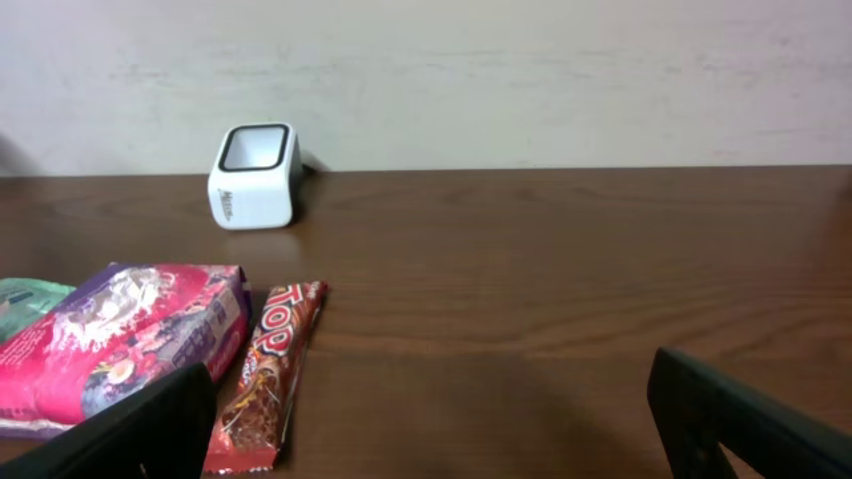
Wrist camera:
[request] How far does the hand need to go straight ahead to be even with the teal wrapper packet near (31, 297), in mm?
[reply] 211 mm or so.
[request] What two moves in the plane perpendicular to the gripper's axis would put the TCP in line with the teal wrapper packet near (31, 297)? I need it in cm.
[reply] Go 30.7 cm left and 11.0 cm down.
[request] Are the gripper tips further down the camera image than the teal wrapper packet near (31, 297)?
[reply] Yes.
